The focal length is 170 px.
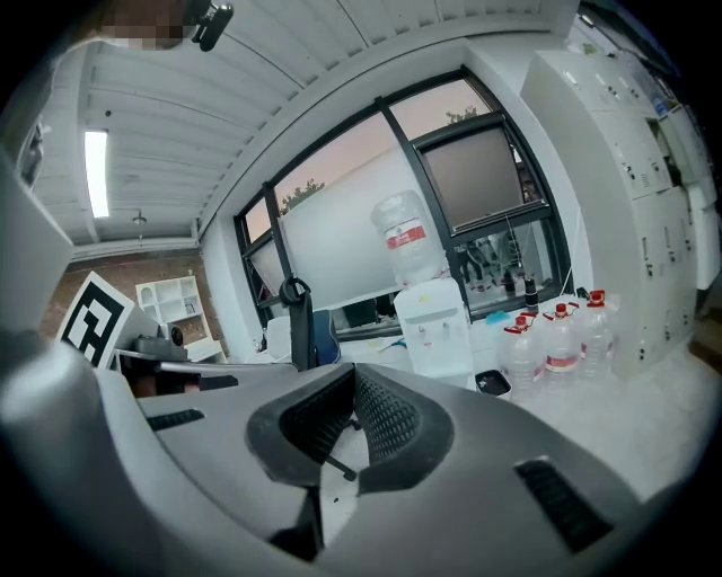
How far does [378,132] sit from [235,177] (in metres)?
1.802

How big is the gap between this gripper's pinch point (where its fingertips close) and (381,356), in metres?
1.297

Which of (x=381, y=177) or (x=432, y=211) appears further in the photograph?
(x=381, y=177)

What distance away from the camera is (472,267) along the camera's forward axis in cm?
131.1

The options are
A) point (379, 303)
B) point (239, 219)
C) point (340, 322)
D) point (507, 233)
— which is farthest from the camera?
point (239, 219)

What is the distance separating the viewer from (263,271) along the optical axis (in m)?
2.356

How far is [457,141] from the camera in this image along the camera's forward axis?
3.455 ft

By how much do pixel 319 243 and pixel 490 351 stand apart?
5.848ft

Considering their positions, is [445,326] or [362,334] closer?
[445,326]

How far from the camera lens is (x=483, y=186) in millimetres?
1066

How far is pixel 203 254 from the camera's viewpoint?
253.3cm

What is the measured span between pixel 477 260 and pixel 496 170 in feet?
2.533

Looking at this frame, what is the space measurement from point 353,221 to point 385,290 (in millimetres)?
719

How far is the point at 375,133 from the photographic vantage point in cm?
132.0

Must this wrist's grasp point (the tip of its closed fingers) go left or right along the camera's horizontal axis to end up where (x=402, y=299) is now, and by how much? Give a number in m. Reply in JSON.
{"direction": "right", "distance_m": 0.206}

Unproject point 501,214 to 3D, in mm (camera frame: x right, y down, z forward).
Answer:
(1047, -496, 986)

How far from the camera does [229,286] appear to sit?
7.127 ft

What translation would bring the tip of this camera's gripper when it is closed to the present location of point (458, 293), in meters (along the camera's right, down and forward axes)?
(0.429, -0.004, 0.553)

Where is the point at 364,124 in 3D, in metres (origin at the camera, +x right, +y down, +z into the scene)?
(0.061, -1.580, 1.341)

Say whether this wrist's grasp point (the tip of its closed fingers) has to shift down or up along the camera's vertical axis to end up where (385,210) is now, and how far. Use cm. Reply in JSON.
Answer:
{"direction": "up", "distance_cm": 39.8}

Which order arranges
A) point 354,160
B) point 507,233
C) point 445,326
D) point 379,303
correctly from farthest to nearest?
point 379,303 → point 354,160 → point 507,233 → point 445,326

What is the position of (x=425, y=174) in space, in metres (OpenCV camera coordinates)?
(0.532, -0.858, 1.168)

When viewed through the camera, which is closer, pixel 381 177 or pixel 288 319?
pixel 381 177

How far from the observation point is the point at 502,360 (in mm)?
765

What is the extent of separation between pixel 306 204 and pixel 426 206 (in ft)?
4.290

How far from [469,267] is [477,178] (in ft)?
2.438

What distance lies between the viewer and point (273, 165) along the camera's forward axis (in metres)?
1.712
